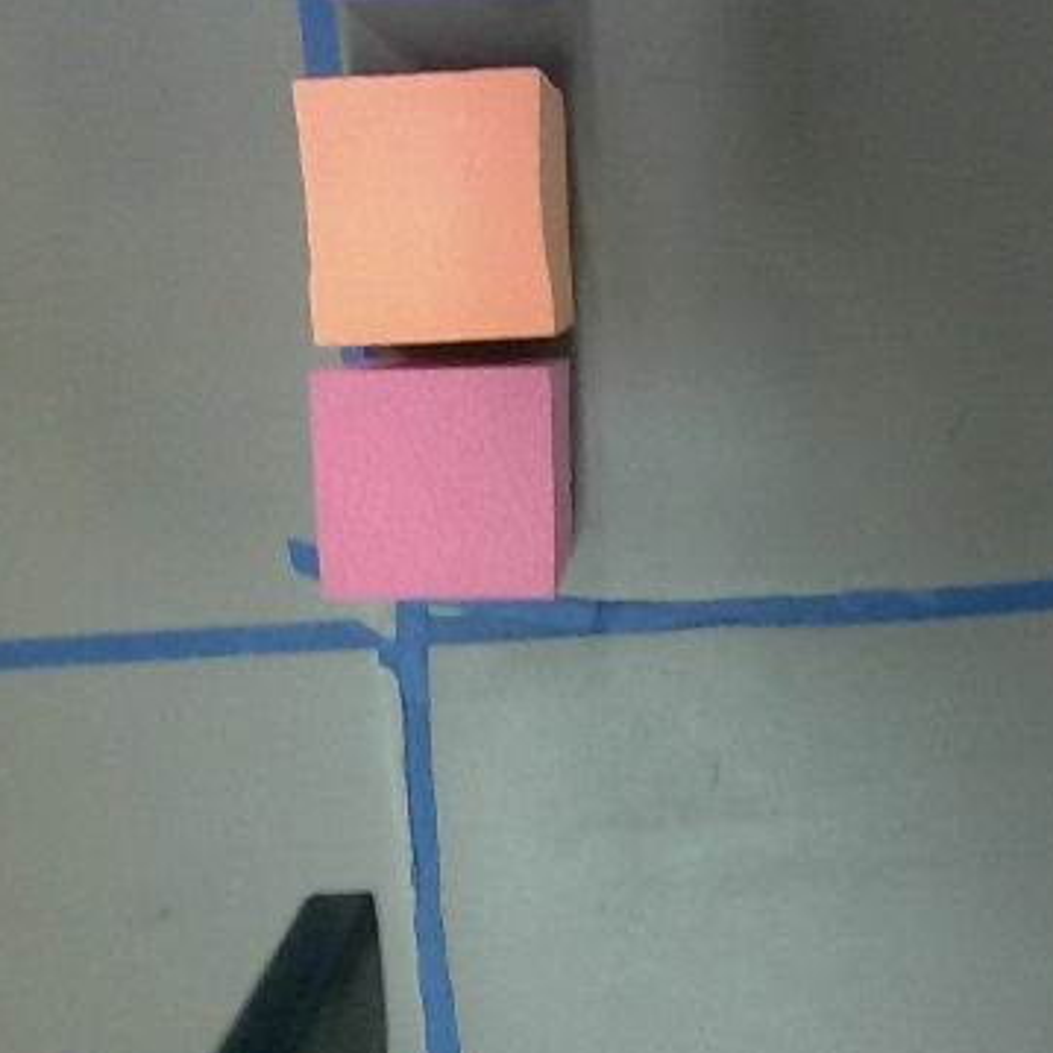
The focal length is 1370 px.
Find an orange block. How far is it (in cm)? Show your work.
Location: (432, 171)
Opposite edges: (427, 75), (442, 342)
Size in pixels = √((442 − 427)² + (342 − 75)²) = 267 px
Physical size ≈ 6.1 cm
Depth = focal length × physical size / size in pixels = 1370 × 6.1 / 267 = 31.3 cm
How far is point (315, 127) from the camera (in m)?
0.319
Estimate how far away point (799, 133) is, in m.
0.378
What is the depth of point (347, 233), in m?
0.325
